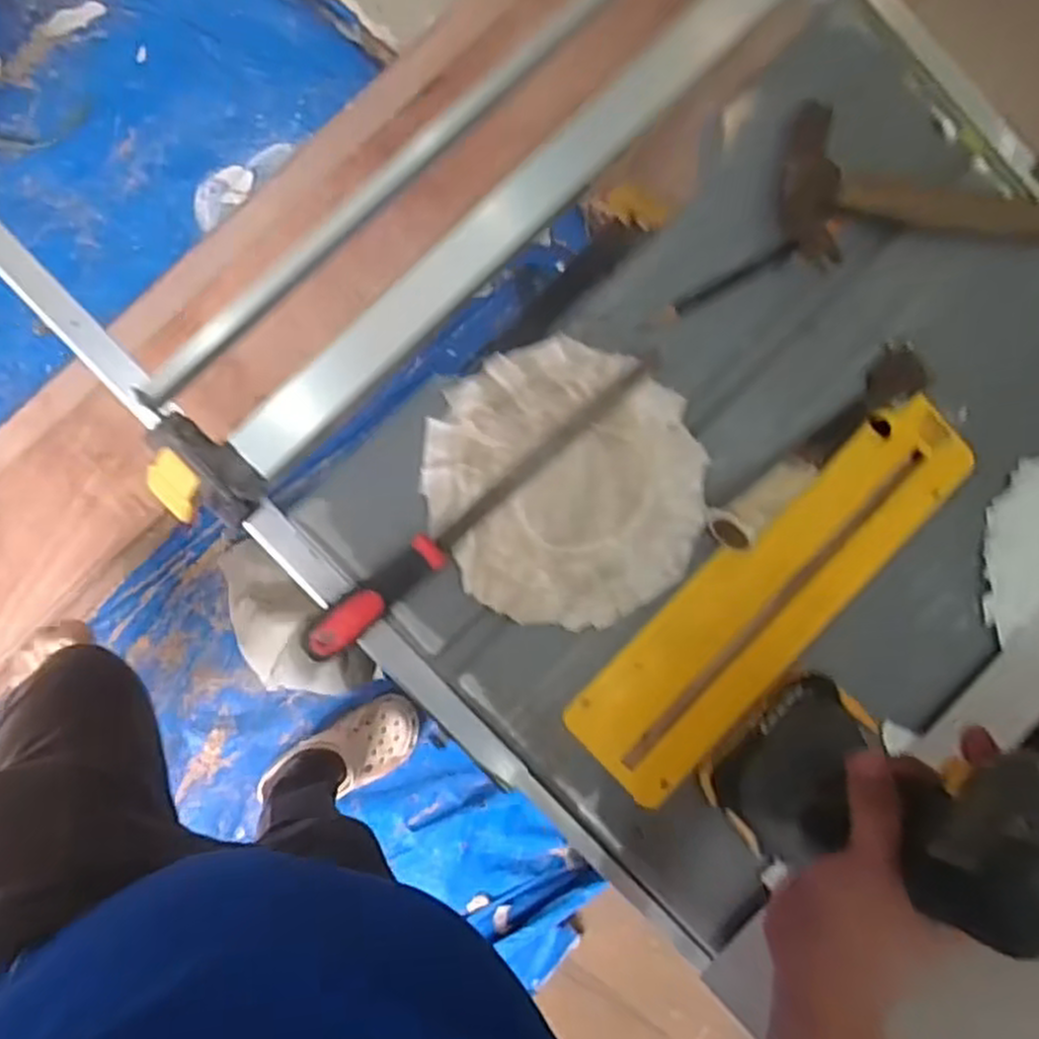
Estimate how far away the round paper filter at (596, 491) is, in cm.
53.4
